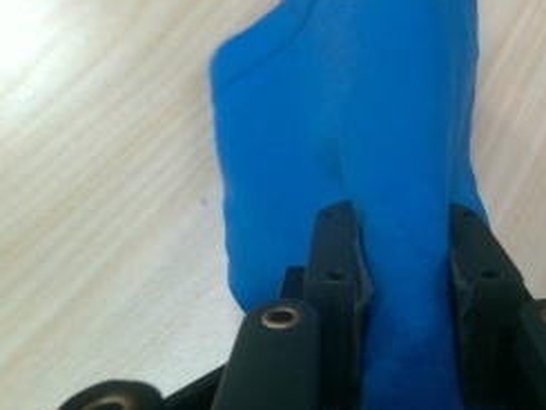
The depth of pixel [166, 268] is 0.167 meters.
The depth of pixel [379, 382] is 0.077 meters.
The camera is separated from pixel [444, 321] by 0.080 meters.
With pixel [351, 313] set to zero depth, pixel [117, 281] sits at 0.091 meters.
